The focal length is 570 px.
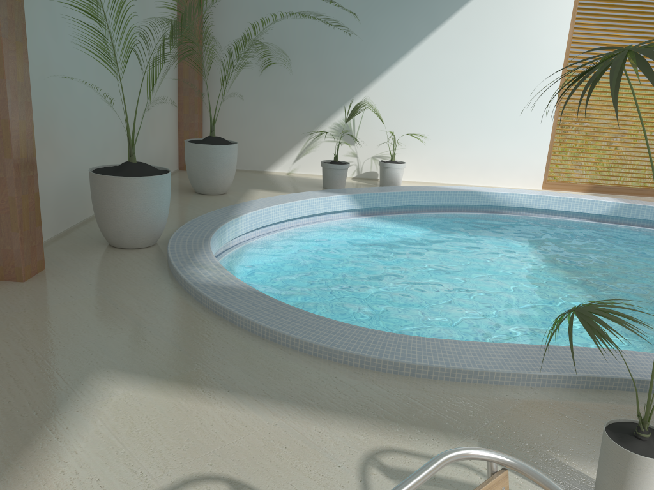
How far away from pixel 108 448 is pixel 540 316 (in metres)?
3.54

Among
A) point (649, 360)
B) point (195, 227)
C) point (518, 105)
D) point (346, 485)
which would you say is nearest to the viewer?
point (346, 485)

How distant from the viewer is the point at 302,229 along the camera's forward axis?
6807 mm

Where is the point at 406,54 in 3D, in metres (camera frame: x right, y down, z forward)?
(1.19, -2.85, 8.48)

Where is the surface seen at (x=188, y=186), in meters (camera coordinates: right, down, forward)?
(-1.85, -0.78, 7.55)

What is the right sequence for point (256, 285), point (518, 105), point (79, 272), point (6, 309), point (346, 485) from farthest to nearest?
1. point (518, 105)
2. point (256, 285)
3. point (79, 272)
4. point (6, 309)
5. point (346, 485)

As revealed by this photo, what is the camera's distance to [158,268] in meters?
4.40

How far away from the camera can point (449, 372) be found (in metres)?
2.99

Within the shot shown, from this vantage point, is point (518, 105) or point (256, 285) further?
point (518, 105)

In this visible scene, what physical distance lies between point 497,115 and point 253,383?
7.09 m

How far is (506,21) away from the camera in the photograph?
8.32 metres

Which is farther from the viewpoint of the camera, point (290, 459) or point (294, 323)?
point (294, 323)

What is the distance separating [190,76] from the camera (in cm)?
833

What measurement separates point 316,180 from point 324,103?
1.22 metres

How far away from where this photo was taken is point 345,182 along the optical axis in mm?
8063

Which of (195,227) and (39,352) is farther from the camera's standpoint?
(195,227)

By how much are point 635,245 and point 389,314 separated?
430 centimetres

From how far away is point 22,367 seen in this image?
113 inches

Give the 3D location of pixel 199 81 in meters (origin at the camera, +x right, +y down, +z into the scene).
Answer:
(-1.90, -2.44, 8.44)

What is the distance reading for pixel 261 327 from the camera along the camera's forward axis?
3343 millimetres

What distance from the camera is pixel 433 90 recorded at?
862 centimetres

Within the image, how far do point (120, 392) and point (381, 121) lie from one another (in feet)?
22.5

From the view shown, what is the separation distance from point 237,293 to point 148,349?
2.69 feet
